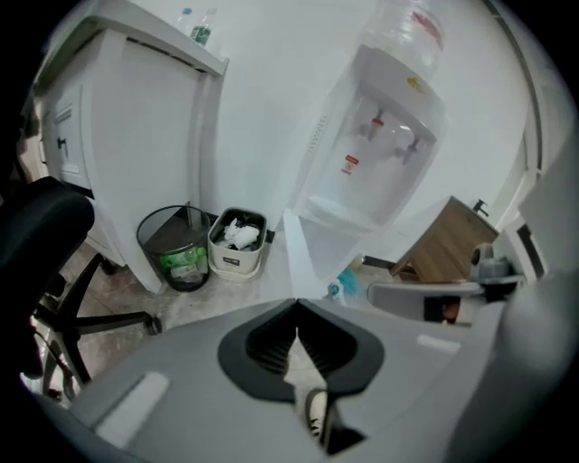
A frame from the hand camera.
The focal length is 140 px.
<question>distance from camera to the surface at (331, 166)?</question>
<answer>30.0 centimeters</answer>
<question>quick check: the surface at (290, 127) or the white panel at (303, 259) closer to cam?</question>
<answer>the white panel at (303, 259)</answer>
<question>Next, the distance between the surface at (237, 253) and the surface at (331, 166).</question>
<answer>37.5 centimeters</answer>
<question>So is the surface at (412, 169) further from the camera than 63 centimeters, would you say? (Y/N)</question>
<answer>N</answer>
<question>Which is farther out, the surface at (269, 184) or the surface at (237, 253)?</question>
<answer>the surface at (269, 184)</answer>
